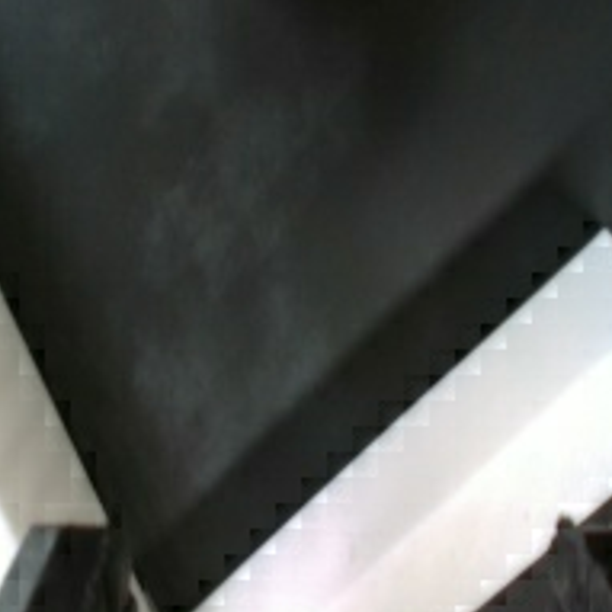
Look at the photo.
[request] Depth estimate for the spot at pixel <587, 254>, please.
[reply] 13.6 cm.
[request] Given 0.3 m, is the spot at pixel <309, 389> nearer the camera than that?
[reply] Yep.
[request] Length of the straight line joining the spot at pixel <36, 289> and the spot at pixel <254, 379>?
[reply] 6.1 cm.
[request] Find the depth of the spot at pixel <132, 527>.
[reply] 15.4 cm.
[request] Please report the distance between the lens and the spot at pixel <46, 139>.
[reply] 13.2 cm.
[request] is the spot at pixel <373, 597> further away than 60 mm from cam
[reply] Yep.
